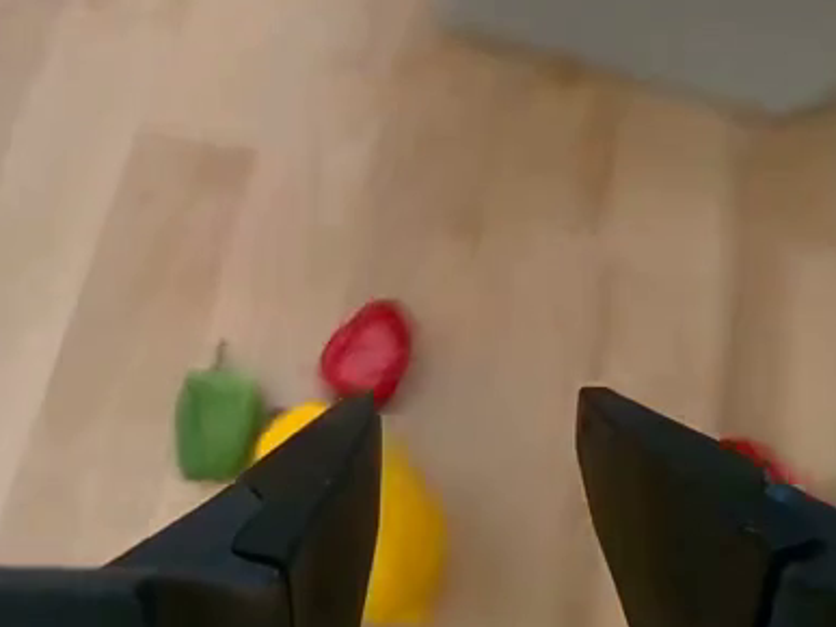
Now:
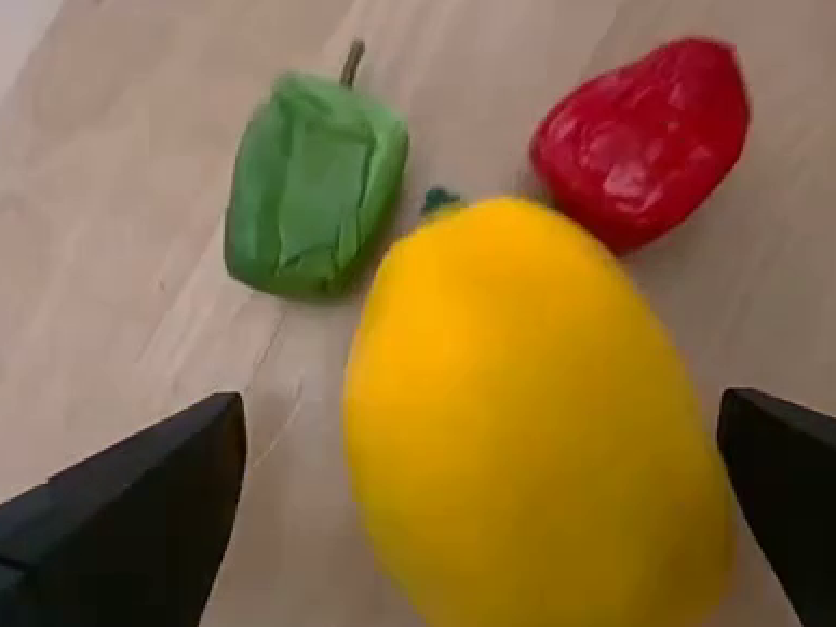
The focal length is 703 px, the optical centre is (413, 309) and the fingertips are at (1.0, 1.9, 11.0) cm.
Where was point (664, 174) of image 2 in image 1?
[379, 367]
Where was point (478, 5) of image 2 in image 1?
[278, 304]
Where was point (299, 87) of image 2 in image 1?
[196, 379]
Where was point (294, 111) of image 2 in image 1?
[197, 391]
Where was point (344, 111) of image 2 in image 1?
[222, 384]
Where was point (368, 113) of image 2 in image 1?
[234, 381]
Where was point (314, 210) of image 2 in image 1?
[218, 435]
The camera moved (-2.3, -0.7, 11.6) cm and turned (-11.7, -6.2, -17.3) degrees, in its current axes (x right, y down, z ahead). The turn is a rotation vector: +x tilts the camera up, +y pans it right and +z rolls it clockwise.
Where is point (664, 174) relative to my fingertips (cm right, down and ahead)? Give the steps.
Match in image 1: (379, 367)
Lens distortion: small
Corrected for the turn = (379, 367) rotated by (11.7, 6.2, 17.3) degrees = (460, 224)
Parallax in x = 460 − 664 = -204 px
Pixels from centre = 460 − 413 = 47 px
Depth = (focal length × move right − pixels from centre × move ahead) ÷ parallax = (703 × (-2.3) − 47 × 11.6) ÷ (-204) = (-1616.9 − 545.2) ÷ (-204) = -2162.1 ÷ (-204) = 10.6 cm
Right of the camera = (x − centre x) × depth ÷ focal length = (664 − 413) × 10.6 ÷ 703 = 3.8 cm
Down from the camera = (y − centre y) × depth ÷ focal length = (174 − 309) × 10.6 ÷ 703 = -2.0 cm
Offset = (right, down, depth) − fingertips = (3.8, -2.0, 10.6) − (1.0, 1.9, 11.0) = (2.8, -3.9, -0.4) cm
Between the fingers? no
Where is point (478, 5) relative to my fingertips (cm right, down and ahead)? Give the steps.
Match in image 1: (278, 304)
Lens distortion: small
Corrected for the turn = (278, 304) rotated by (11.7, 6.2, 17.3) degrees = (382, 132)
Parallax in y = 132 − 5 = 127 px
Pixels from centre = 132 − 309 = -177 px
Depth = (focal length × move down − pixels from centre × move ahead) ÷ parallax = (703 × (-0.7) − (-177) × 11.6) ÷ 127 = (-492.1 − (-2053.2)) ÷ 127 = 1561.1 ÷ 127 = 12.3 cm
Right of the camera = (x − centre x) × depth ÷ focal length = (478 − 413) × 12.3 ÷ 703 = 1.1 cm
Down from the camera = (y − centre y) × depth ÷ focal length = (5 − 309) × 12.3 ÷ 703 = -5.3 cm
Offset = (right, down, depth) − fingertips = (1.1, -5.3, 12.3) − (1.0, 1.9, 11.0) = (0.1, -7.2, 1.3) cm
Between the fingers? no
